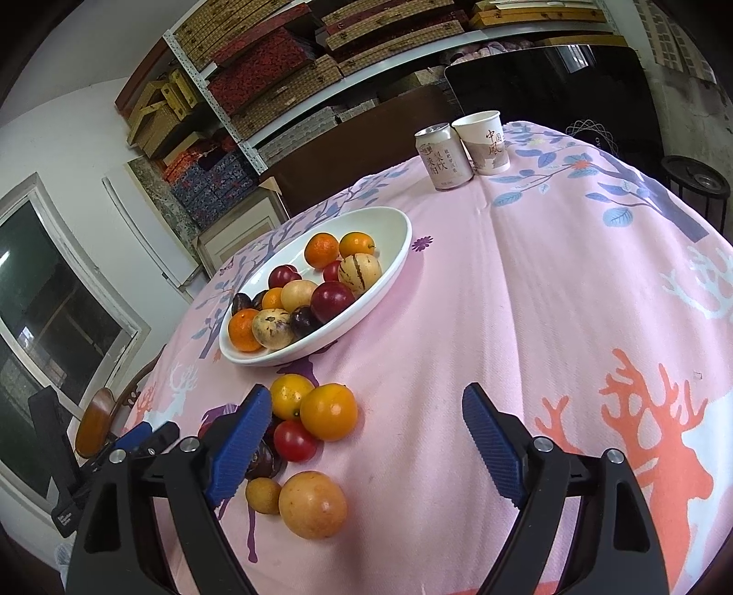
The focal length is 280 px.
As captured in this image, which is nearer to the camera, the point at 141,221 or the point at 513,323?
the point at 513,323

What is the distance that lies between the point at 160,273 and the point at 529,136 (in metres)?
1.638

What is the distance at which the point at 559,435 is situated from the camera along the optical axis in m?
0.108

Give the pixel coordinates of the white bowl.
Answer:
(394, 256)

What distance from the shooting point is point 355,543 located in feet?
0.390

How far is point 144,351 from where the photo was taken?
105.4 centimetres

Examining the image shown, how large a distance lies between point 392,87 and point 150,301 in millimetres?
1543

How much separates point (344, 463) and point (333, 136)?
3.909 feet

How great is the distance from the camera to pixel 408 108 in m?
0.885

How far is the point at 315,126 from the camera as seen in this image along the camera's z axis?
1.024 meters

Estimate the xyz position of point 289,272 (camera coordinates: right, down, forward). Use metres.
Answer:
(-0.092, -0.048, 0.321)

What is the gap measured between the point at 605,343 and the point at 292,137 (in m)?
1.333

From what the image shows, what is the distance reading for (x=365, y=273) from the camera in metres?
0.240

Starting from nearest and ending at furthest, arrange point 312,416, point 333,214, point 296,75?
point 312,416 → point 333,214 → point 296,75

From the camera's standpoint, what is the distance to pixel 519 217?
23.7 centimetres

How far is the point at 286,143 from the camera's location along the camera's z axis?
1.086 metres

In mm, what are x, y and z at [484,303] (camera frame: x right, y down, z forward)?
(86, -7, 196)

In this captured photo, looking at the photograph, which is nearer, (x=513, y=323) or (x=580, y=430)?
(x=580, y=430)
